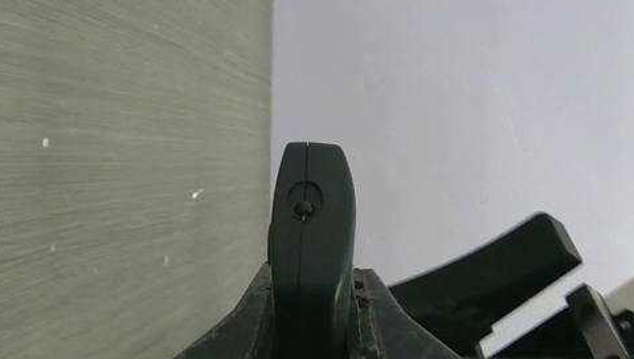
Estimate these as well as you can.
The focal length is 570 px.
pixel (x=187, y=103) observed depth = 54 cm
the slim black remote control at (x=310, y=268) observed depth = 9 cm
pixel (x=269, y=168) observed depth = 84 cm
